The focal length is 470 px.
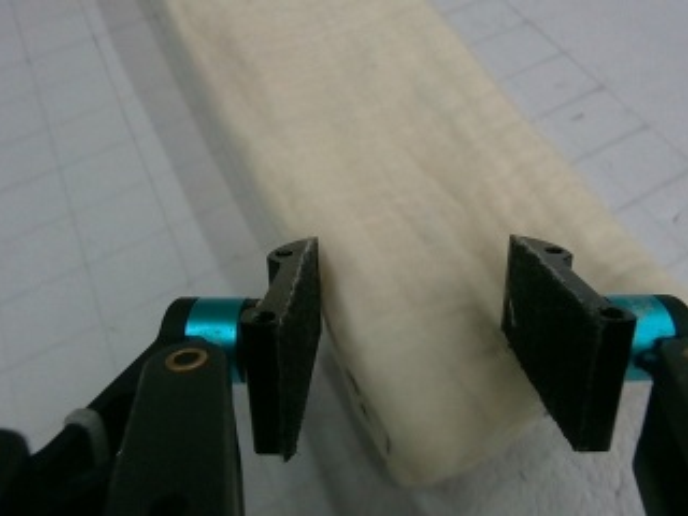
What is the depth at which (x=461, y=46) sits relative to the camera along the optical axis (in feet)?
0.514

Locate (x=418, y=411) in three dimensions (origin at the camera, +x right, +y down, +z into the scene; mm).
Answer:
(14, 29, 87)

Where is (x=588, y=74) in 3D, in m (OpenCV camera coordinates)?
(0.082, -0.062, 0.152)

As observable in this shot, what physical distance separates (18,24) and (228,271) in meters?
0.149

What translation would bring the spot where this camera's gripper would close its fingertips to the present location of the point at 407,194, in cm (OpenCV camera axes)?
(0.2, -2.3, 0.8)

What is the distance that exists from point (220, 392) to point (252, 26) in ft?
0.481

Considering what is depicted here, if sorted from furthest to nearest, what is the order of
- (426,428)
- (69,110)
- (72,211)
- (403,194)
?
(69,110) > (72,211) > (403,194) > (426,428)

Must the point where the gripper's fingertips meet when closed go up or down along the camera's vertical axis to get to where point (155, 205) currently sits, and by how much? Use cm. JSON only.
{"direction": "up", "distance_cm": 2.2}

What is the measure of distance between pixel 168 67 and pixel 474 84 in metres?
0.107

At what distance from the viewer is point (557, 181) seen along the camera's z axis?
117 mm

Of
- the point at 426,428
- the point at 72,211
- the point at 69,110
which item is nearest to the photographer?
the point at 426,428

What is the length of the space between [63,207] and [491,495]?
0.139m

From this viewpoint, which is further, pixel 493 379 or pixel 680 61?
pixel 680 61

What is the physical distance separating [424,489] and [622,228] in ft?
0.265

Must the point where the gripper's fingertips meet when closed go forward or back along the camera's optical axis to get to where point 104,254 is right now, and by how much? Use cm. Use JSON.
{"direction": "forward", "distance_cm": 2.1}

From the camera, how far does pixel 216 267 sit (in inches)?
5.03

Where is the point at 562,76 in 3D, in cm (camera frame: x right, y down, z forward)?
(7.3, -6.1, 15.3)

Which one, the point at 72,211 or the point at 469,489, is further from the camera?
the point at 72,211

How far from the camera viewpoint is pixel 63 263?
13.3cm

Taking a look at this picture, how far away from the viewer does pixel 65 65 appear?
0.174 meters

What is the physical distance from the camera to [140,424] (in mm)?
55

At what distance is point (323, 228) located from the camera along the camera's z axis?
0.113 m

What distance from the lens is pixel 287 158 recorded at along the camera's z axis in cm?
13.0

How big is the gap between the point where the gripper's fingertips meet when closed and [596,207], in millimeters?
54

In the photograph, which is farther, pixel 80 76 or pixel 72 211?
pixel 80 76

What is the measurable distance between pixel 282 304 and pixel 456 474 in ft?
0.187

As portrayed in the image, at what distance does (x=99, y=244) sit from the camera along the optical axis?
0.135 meters
